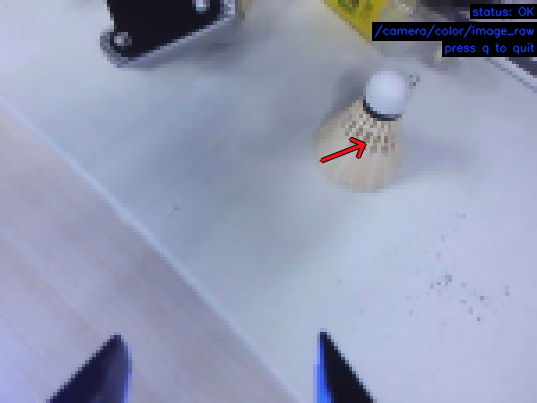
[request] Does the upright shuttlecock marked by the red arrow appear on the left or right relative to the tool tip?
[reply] right
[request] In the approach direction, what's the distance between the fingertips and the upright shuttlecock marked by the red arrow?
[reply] Approx. 204 mm.
